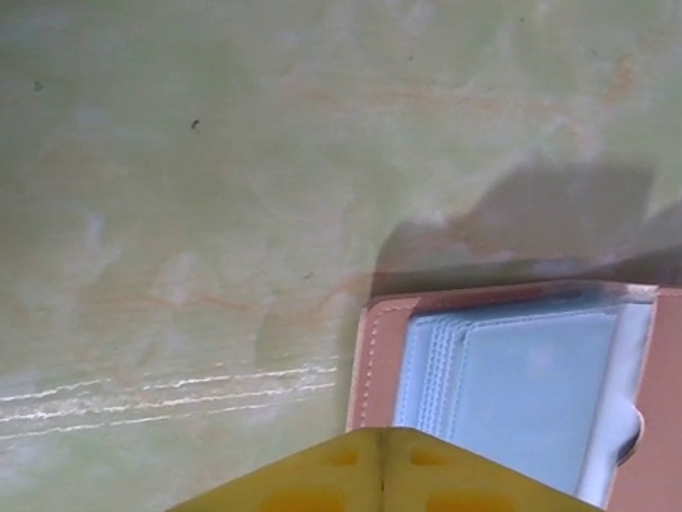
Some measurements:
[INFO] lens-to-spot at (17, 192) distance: 11.4 cm
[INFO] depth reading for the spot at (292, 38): 12.4 cm
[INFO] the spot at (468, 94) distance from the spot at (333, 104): 3.6 cm
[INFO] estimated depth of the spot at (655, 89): 16.8 cm
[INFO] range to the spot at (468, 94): 14.5 cm
